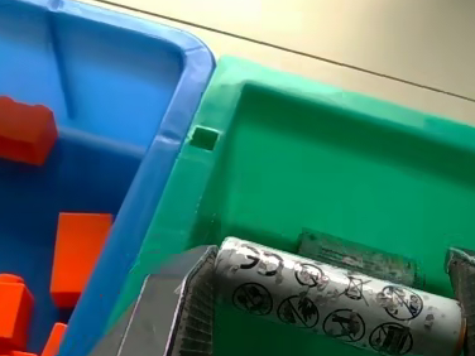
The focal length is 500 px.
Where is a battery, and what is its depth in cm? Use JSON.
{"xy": [336, 309], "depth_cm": 9.6}
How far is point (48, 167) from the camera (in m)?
0.208
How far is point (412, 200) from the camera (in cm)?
16.4
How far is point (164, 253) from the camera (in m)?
0.121
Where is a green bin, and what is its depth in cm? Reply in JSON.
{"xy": [363, 183], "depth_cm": 16.3}
